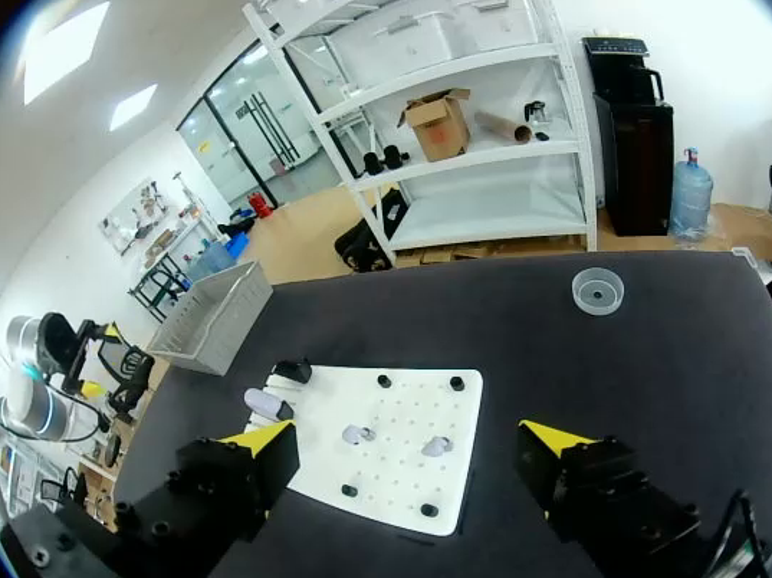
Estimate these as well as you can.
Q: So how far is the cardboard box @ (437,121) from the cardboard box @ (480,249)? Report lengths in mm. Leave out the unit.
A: 721
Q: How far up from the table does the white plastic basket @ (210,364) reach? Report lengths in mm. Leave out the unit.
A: 82
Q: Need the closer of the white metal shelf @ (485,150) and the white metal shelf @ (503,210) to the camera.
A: white metal shelf @ (485,150)
